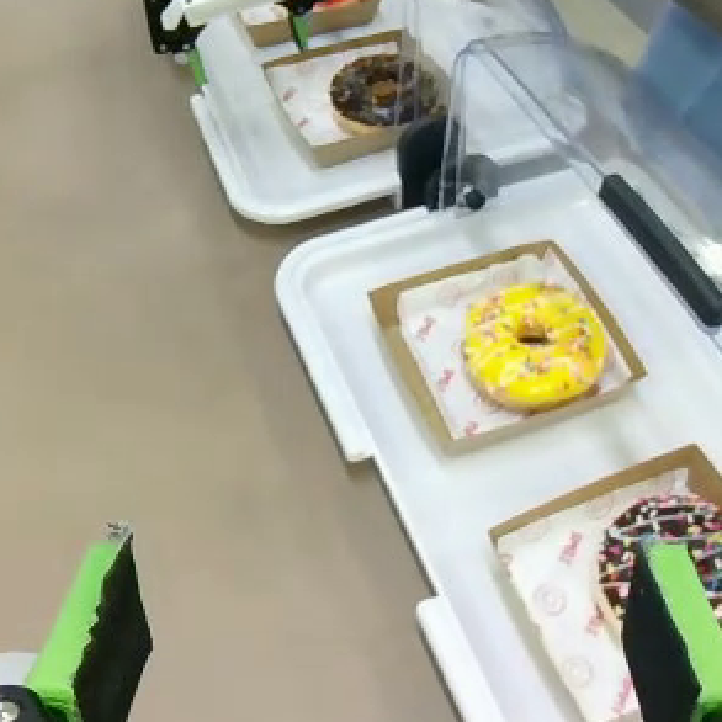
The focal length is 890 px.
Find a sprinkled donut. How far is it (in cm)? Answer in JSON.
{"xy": [686, 518], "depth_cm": 45.7}
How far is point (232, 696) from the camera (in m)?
0.451
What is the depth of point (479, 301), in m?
0.608
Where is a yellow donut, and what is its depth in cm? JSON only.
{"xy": [533, 338], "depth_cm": 56.0}
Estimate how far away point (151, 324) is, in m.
0.628
